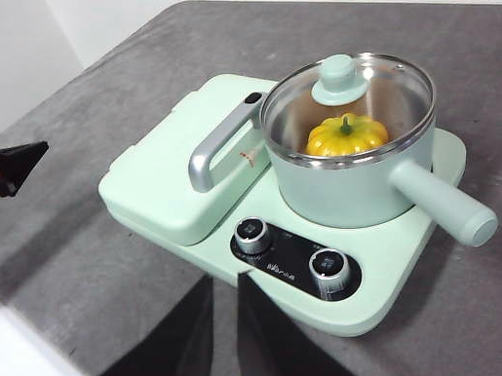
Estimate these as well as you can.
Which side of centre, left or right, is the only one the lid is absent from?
Left
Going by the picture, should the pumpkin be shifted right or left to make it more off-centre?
Right
